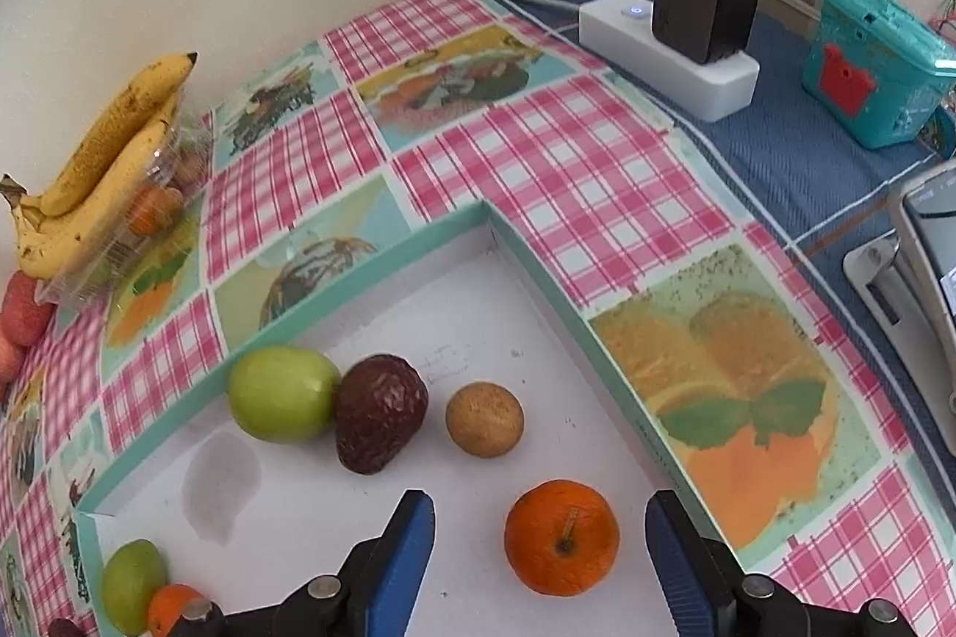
required jaw opening for the orange near (x=561, y=527): 3.4 centimetres.
the dark brown wrinkled avocado near (x=381, y=398) depth estimate: 14.1 centimetres.
line length the power strip near (x=613, y=23) to the orange near (x=561, y=527): 26.8 centimetres.
distant one of the power strip near (x=613, y=23), the orange near (x=561, y=527): The power strip.
the green fruit near (x=279, y=388) depth from viewpoint: 14.4 centimetres.
